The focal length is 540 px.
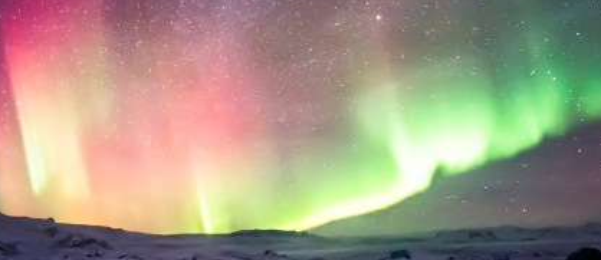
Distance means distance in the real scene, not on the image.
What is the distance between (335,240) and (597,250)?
198 ft

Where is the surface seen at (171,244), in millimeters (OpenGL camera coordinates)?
(-14573, -13142, -60305)

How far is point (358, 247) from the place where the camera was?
54.3 metres

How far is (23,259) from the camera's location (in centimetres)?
2986

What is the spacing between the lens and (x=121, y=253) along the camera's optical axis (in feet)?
133

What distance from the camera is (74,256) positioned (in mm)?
36319

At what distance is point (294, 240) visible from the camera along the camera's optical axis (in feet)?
243

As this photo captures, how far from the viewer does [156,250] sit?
52.5 metres

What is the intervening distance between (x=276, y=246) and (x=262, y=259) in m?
31.2

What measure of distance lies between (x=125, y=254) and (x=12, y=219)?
21.4 m

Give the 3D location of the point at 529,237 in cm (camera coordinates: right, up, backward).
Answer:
(2581, -1221, -5958)

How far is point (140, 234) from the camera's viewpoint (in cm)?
7172

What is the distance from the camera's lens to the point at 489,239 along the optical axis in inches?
2332

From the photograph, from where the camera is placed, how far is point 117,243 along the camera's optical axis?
2337 inches

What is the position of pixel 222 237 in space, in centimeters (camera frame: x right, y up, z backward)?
(-1125, -1565, -7654)
